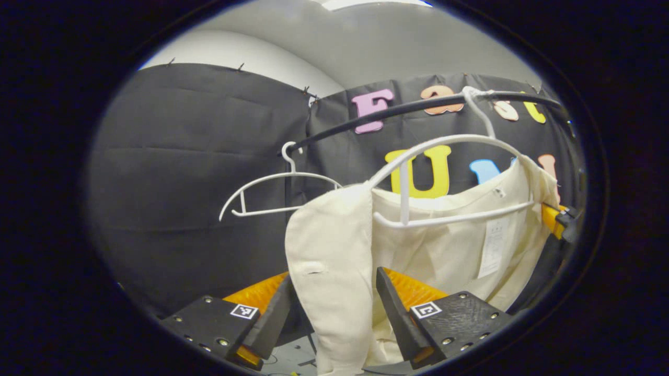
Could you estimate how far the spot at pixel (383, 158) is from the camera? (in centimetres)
Around 71.7 cm.
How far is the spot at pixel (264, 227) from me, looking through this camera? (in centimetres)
Close to 74.7 cm.
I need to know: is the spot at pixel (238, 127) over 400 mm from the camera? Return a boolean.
True
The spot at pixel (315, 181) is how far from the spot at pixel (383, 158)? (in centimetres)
Around 37.8 cm, point to point.
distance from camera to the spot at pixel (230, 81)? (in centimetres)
Maybe 61.2 cm.
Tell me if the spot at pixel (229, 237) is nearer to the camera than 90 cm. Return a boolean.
True
